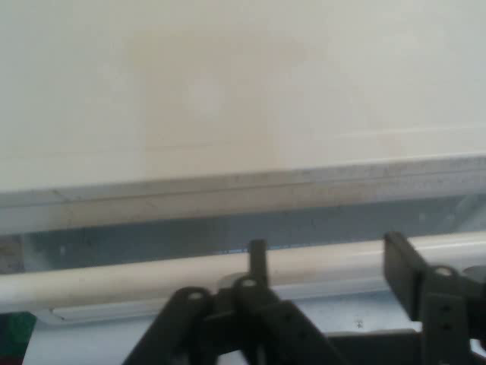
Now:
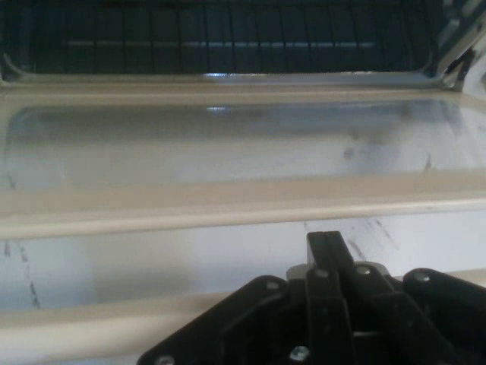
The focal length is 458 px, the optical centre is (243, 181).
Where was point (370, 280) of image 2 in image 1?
on the gripper
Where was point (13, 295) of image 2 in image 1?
out of view
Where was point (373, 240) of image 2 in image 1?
out of view
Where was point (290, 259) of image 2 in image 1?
out of view
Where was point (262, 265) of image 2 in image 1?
out of view
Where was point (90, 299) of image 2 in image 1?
out of view
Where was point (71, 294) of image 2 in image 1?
out of view
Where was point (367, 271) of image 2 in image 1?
on the gripper
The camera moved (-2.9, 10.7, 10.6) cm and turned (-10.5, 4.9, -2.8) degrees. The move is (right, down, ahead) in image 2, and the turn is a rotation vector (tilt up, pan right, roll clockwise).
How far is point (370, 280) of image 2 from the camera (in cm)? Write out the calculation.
Same point in image 1: it moves with the camera, so can't triangulate
Depth ≈ 13.2 cm
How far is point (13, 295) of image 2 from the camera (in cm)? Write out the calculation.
Same point in image 1: out of view, so can't triangulate
Depth ≈ 35.1 cm
